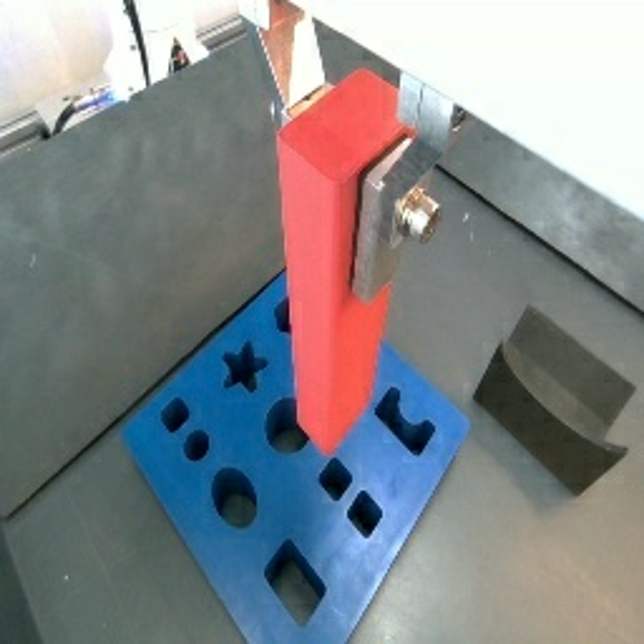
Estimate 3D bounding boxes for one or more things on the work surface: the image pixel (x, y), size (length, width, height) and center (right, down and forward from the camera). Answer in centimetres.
1. black curved block: [552, 393], [11.7, 10.9, 6.4], [24.3, 5.0, 40.7] cm

